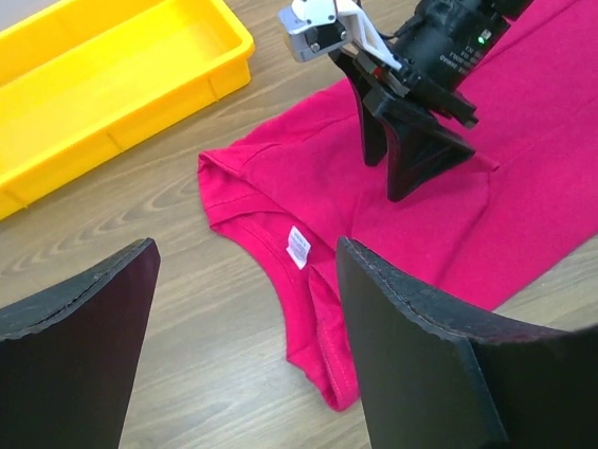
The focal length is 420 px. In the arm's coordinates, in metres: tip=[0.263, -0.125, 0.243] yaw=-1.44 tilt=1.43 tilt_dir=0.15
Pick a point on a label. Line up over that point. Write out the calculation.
Label: pixel (297, 245)
Going straight down, the gripper lands at: (303, 354)
Error right in the picture ≈ 0.001 m
Error up in the picture ≈ 0.089 m
Picture right, in the arm's axes = (cos(yaw), sin(yaw)) = (cos(-1.44), sin(-1.44)) = (0.130, -0.991)
Picture up, in the arm's axes = (-sin(yaw), cos(yaw)) = (0.991, 0.130)
Move = error right × picture right + error up × picture up = 0.001 × (0.130, -0.991) + 0.089 × (0.991, 0.130) = (0.088, 0.011) m
Goal = tip + move = (0.263, -0.125) + (0.088, 0.011) = (0.351, -0.114) m
Length of the move = √(0.088² + 0.011²) = 0.089 m
Already lined up (within 0.02 m)? 0.089 ≥ 0.02, so no
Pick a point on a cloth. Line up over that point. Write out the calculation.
Cloth: pixel (486, 227)
Going straight down, the gripper lands at: (303, 354)
Error right in the picture ≈ 0.164 m
Error up in the picture ≈ 0.099 m
Picture right, in the arm's axes = (cos(yaw), sin(yaw)) = (cos(-1.44), sin(-1.44)) = (0.130, -0.991)
Picture up, in the arm's axes = (-sin(yaw), cos(yaw)) = (0.991, 0.130)
Move = error right × picture right + error up × picture up = 0.164 × (0.130, -0.991) + 0.099 × (0.991, 0.130) = (0.119, -0.150) m
Goal = tip + move = (0.263, -0.125) + (0.119, -0.150) = (0.382, -0.275) m
Length of the move = √(0.119² + (-0.150)²) = 0.191 m
Already lined up (within 0.02 m)? 0.191 ≥ 0.02, so no
